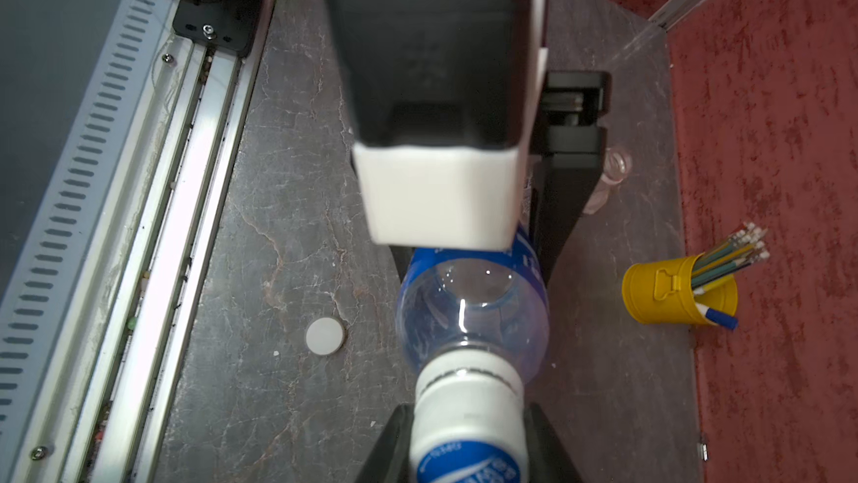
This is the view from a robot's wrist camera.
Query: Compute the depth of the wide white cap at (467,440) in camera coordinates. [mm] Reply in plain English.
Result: The depth at the wide white cap at (467,440) is 71mm.
